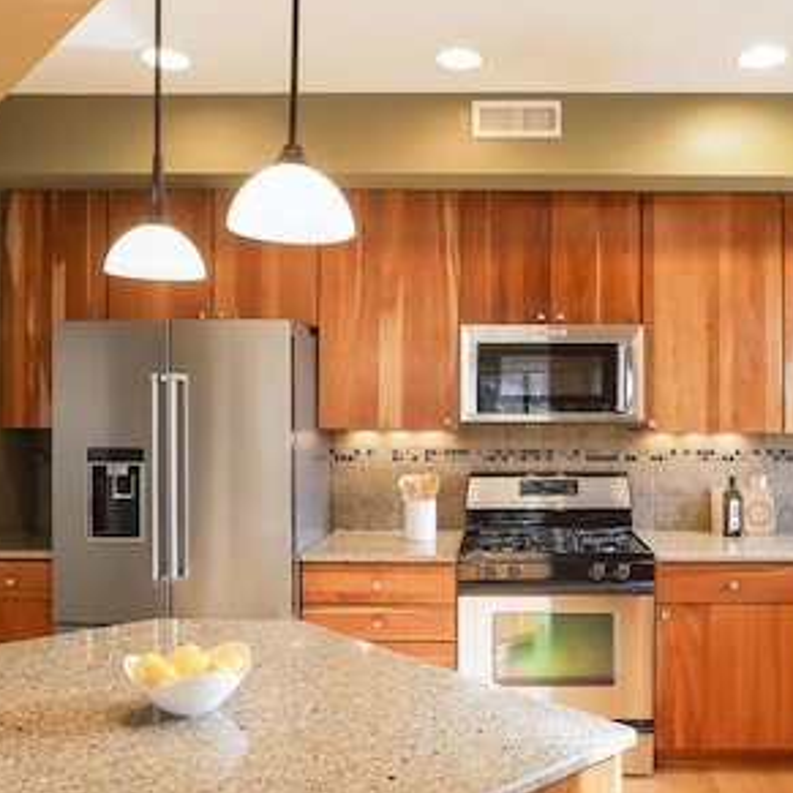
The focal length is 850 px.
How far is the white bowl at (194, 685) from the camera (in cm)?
152.5
